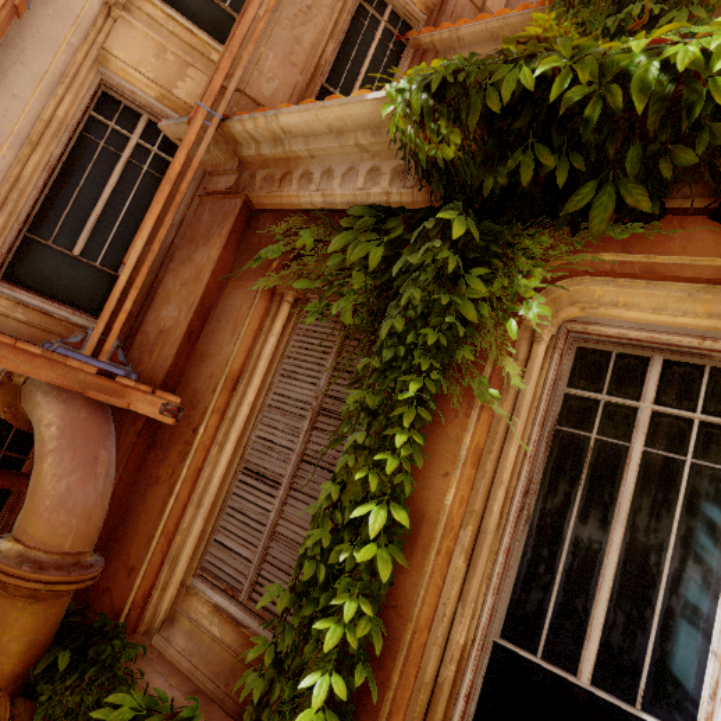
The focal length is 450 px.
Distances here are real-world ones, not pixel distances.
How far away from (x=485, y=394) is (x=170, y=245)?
4.12 meters

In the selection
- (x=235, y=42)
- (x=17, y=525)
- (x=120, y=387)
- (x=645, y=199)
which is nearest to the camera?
(x=645, y=199)

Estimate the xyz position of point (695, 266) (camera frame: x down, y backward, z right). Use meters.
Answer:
(-0.52, -2.48, 1.85)

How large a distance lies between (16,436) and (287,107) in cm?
442

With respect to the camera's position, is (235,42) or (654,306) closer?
(654,306)

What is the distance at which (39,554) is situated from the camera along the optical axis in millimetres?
2865

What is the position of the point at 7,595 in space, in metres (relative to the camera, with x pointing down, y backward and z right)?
(1.50, -2.80, -2.25)

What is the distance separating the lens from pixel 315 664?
2.45 metres

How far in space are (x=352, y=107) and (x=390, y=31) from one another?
5101mm

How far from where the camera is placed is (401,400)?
2874 millimetres

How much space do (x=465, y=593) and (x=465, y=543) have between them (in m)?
0.27

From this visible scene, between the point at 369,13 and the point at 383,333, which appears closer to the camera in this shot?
the point at 383,333

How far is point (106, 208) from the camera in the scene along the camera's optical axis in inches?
207

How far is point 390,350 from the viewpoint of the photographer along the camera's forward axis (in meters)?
3.05

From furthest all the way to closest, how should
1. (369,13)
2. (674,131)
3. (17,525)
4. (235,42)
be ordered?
(369,13), (235,42), (17,525), (674,131)

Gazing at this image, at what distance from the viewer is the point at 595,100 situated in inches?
95.8

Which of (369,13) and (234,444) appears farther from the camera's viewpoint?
(369,13)

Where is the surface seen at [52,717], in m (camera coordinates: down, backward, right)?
(2.20, -2.70, -1.90)

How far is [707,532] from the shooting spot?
2.40 metres

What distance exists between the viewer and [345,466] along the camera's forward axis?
9.50 feet

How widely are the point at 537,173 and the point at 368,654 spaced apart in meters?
3.09

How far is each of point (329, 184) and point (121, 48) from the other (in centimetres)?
339

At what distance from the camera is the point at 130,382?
345 cm
